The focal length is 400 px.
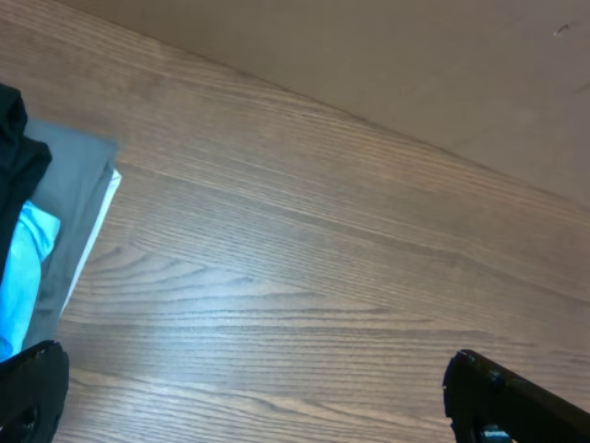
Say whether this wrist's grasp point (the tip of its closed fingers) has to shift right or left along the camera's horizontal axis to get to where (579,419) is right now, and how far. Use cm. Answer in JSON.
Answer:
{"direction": "right", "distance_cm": 5.3}

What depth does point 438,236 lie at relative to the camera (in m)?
0.58

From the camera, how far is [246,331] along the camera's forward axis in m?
0.43

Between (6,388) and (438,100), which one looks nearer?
(6,388)

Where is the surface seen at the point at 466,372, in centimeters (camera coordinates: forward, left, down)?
(9.0, -3.7, 3.3)

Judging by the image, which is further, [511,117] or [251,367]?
[511,117]

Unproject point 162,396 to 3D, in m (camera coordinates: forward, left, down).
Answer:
(0.383, 0.131, 0.173)

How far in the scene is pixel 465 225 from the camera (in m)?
0.61

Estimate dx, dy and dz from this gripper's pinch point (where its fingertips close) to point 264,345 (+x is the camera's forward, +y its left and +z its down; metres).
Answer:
(0.345, 0.025, 0.103)

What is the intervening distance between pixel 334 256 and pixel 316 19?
268 millimetres

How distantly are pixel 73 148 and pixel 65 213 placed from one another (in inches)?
2.32

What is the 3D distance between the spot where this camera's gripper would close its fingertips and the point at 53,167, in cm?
30.7

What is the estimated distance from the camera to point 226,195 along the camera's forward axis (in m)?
0.46

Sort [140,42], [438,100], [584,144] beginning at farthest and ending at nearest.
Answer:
[584,144], [438,100], [140,42]

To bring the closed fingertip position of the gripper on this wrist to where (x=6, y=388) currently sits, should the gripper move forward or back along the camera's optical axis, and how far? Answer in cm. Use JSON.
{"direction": "back", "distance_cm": 2.7}

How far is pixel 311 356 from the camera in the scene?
1.512ft

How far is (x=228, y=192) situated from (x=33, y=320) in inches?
9.29

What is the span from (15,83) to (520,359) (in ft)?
2.40

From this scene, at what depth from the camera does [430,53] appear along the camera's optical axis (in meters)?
0.43

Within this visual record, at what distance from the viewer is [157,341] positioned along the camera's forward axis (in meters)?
0.39

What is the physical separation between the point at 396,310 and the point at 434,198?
18.0 cm

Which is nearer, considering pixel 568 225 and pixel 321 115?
pixel 321 115

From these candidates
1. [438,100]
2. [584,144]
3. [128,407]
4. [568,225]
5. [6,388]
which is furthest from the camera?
[568,225]

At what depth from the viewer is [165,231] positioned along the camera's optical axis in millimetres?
420

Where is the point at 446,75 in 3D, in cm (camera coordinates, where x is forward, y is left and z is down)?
(46.3, -16.9, -16.3)

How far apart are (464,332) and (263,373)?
29.6 cm

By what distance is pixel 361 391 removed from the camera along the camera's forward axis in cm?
47.8
